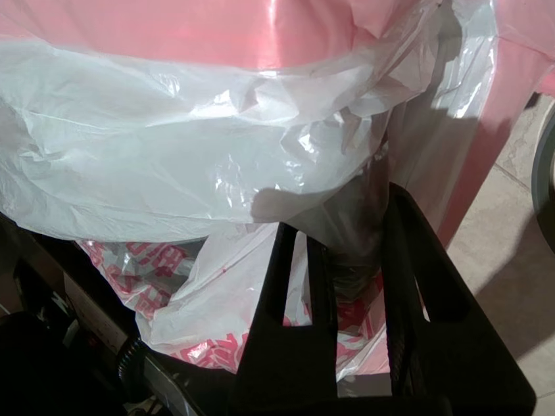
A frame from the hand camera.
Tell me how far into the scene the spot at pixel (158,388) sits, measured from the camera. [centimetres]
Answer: 44.4 cm
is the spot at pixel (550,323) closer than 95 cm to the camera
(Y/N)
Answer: Y
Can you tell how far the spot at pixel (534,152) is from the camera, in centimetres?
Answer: 34.6 cm
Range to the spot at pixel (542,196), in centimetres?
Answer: 35.4 cm
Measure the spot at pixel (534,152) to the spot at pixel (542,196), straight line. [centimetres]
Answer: 4.0 cm
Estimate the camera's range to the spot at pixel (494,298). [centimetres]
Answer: 44.2 cm
